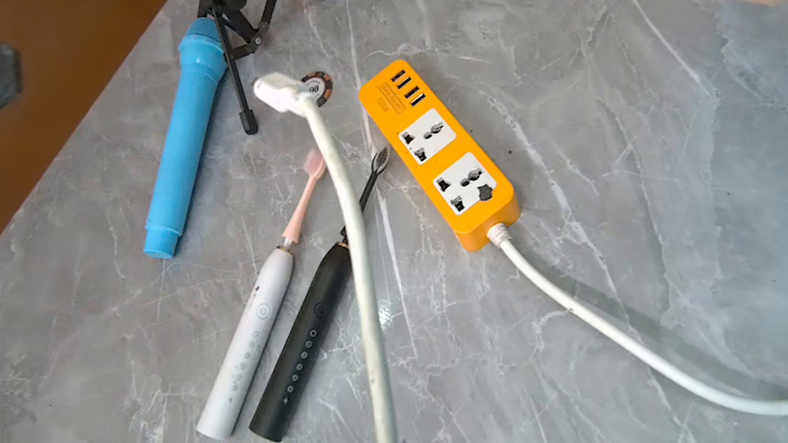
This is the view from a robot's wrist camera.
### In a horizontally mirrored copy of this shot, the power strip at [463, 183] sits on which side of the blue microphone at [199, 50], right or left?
Left

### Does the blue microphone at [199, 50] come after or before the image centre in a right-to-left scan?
After

